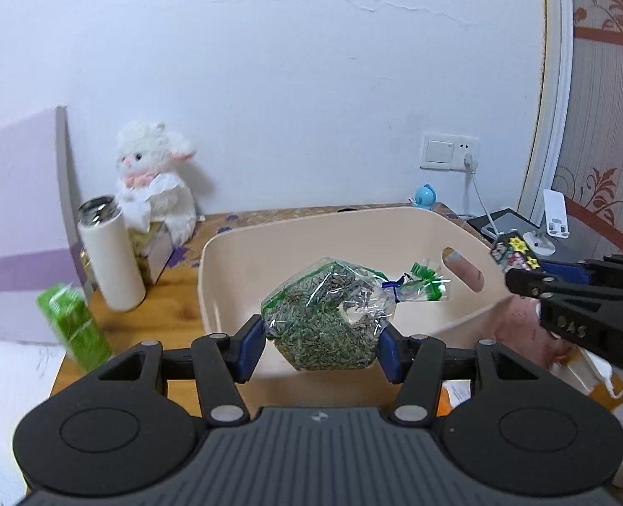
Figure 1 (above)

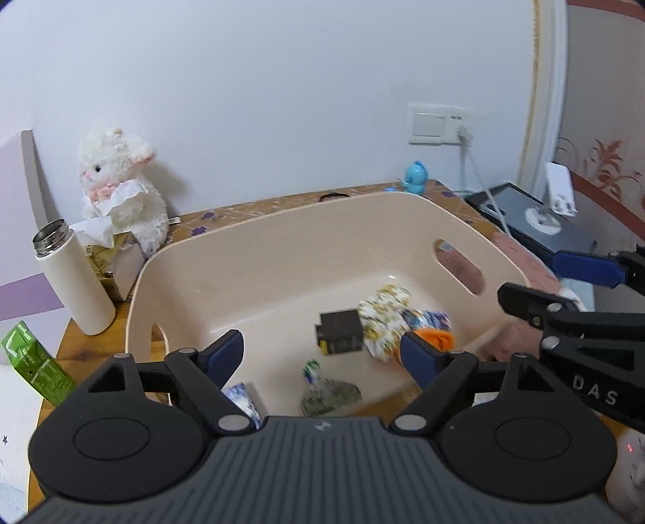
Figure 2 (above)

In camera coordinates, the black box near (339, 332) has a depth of 0.28 m.
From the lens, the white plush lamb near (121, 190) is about 0.37 m away.
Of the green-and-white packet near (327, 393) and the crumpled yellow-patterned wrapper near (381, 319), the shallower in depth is the green-and-white packet.
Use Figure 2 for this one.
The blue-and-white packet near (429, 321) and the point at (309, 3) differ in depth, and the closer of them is the blue-and-white packet near (429, 321).
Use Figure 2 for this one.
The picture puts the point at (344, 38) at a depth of 0.42 m.
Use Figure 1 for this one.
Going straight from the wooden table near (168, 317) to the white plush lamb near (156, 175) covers 0.25 m.
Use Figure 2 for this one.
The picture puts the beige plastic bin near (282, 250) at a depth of 0.31 m.
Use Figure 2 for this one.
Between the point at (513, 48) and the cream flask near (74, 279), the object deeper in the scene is the point at (513, 48).
